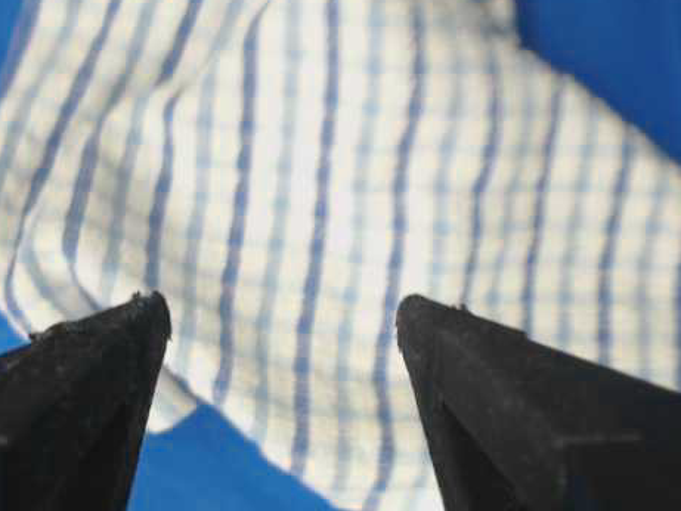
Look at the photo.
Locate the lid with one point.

I can't see the lid here.

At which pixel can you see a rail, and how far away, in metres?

I can't find the rail in this picture.

